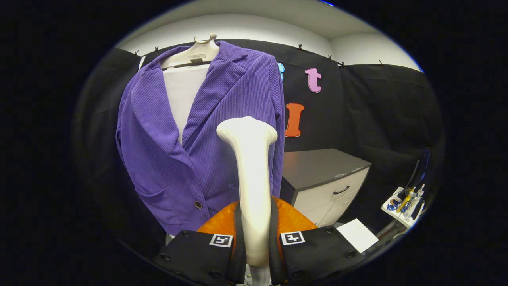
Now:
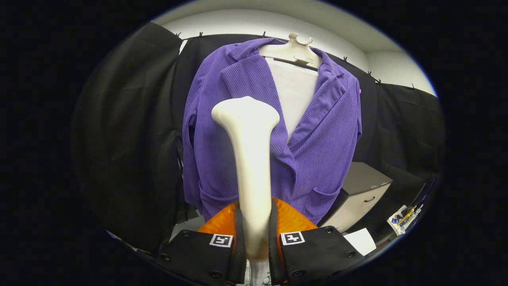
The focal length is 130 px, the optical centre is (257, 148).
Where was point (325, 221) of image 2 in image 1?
hidden
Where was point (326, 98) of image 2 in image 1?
[214, 87]
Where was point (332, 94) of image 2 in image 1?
[225, 81]
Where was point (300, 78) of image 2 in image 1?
[192, 76]
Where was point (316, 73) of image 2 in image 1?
[208, 65]
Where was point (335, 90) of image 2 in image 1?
[229, 75]
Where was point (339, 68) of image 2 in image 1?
[244, 51]
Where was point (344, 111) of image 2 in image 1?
[246, 94]
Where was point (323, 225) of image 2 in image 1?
hidden
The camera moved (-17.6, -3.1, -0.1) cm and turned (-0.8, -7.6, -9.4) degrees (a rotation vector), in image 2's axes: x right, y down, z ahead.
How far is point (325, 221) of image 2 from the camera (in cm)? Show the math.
Match in image 1: hidden, so can't triangulate
Estimated depth ≈ 39.9 cm
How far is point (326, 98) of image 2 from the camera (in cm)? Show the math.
Match in image 1: (214, 87)
Lens distortion: too large to triangulate
Estimated depth ≈ 23.1 cm
